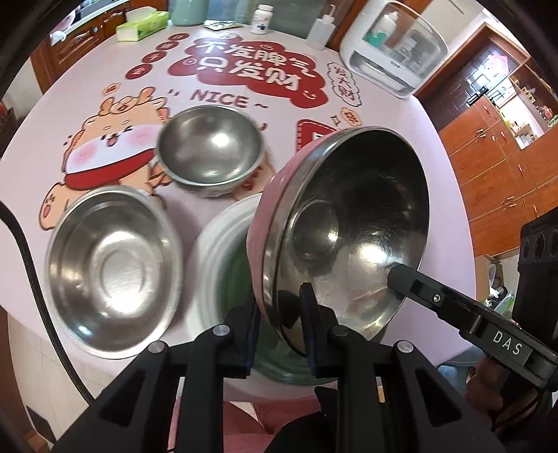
Prompt: I want to know how far the smaller steel bowl at (209, 153) is from the camera. Answer in cm. Answer in a sentence.
Response: The range from the camera to the smaller steel bowl at (209, 153) is 21.3cm.

Prompt: Depth to the pink-sided steel bowl at (352, 223), please. Answer in cm. Answer in a sentence.
Response: The pink-sided steel bowl at (352, 223) sits 14.2cm from the camera.

Prompt: Which of the spot at (233, 281) and the spot at (225, 368) is at the greater distance from the camera? Answer in a sentence.
Response: Between the spot at (233, 281) and the spot at (225, 368), the more distant from the lens is the spot at (233, 281).

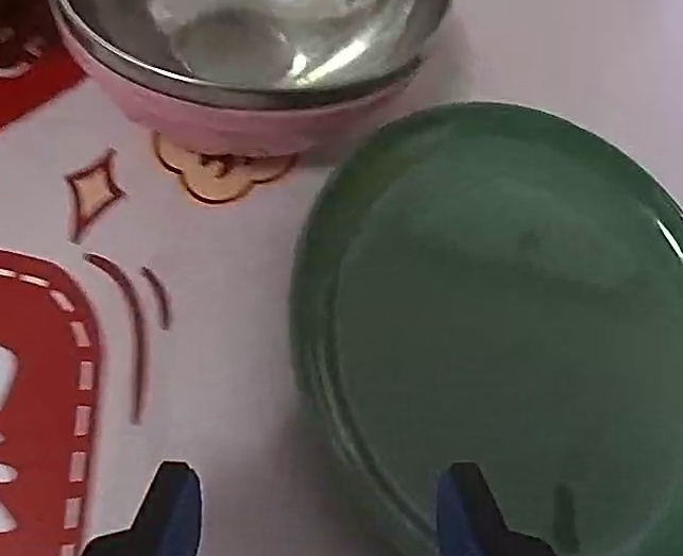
Prompt: I want to know how far the spot at (100, 216) is from the camera. Answer in cm. Answer in a sentence.
Response: The range from the camera to the spot at (100, 216) is 20.0cm.

Prompt: Depth to the pink bowl at (229, 124), please. Answer in cm. Answer in a sentence.
Response: The pink bowl at (229, 124) sits 16.7cm from the camera.

Prompt: Which of the spot at (625, 117) and the spot at (244, 321) is at the greater distance from the camera? Answer in a sentence.
Response: Between the spot at (625, 117) and the spot at (244, 321), the more distant from the lens is the spot at (625, 117).

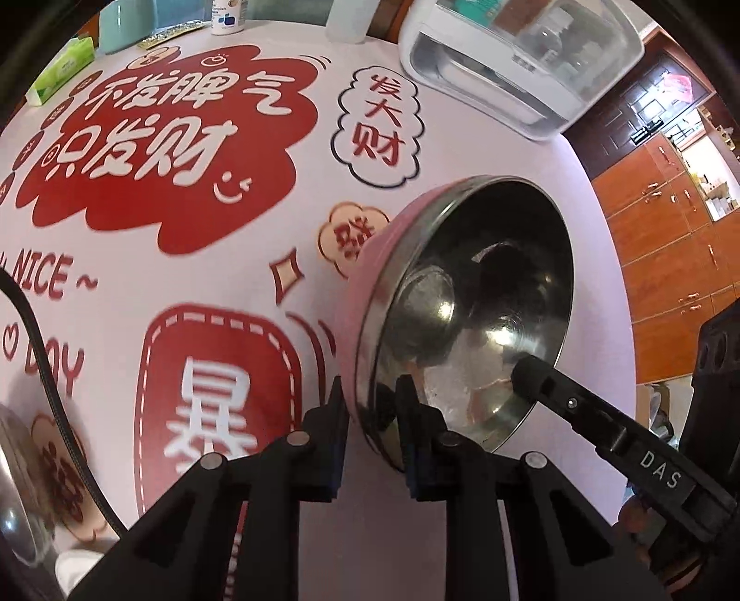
Prompt: I want to know how far the table at (277, 138) is from the camera. Answer in cm. Answer in a sentence.
Response: The range from the camera to the table at (277, 138) is 18.1cm.

Prompt: Depth to the bowl at (467, 318), please. Answer in cm. Answer in a sentence.
Response: The bowl at (467, 318) sits 14.1cm from the camera.

Prompt: Which of the spot at (375, 76) and the spot at (363, 476) is at the greater distance from the camera? Answer in a sentence.
Response: Between the spot at (375, 76) and the spot at (363, 476), the more distant from the lens is the spot at (375, 76).

